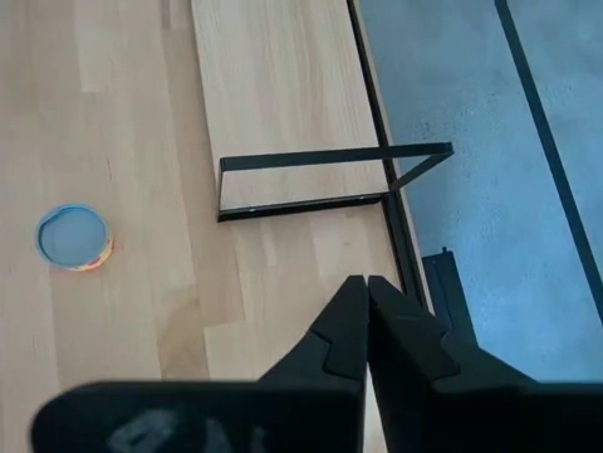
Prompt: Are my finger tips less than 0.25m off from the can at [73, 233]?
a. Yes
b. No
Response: b

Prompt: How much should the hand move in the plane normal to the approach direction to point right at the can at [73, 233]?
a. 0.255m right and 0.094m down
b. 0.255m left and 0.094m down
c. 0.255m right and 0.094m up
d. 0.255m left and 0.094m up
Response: b

